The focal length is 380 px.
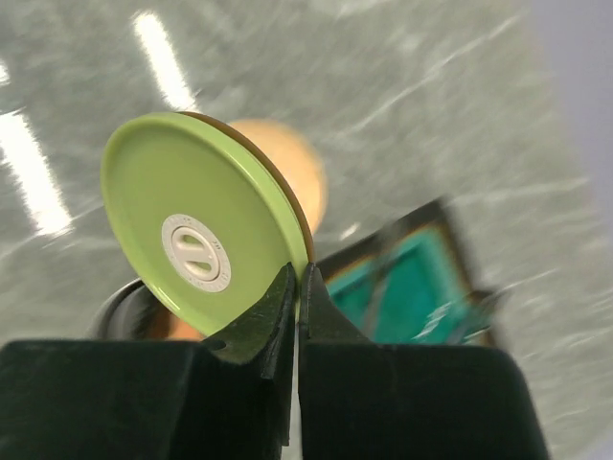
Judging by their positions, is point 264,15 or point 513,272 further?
point 513,272

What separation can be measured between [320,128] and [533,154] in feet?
1.022

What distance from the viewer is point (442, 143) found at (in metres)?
0.459

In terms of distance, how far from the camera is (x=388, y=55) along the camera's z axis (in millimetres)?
440

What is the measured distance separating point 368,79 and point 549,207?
31.1 centimetres

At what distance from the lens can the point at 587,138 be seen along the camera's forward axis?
1.605 ft

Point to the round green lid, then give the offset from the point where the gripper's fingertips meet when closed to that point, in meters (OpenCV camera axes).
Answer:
[196, 220], offset (-0.046, -0.022, 0.017)

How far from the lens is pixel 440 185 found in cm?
45.4

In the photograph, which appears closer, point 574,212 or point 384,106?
point 384,106

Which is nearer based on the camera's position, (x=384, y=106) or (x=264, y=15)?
(x=264, y=15)

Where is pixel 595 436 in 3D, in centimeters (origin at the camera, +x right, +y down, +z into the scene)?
(39.2, 29.0, 51.9)

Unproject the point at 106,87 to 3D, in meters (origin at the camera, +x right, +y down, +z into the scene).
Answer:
(-0.186, -0.126, 0.336)

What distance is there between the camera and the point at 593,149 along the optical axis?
488 mm

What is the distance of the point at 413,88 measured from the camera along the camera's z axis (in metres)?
0.449

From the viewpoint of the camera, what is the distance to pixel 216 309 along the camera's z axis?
189mm

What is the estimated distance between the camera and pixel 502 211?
485 millimetres

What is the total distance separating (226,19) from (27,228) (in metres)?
0.267

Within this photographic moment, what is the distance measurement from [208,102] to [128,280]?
0.183 m
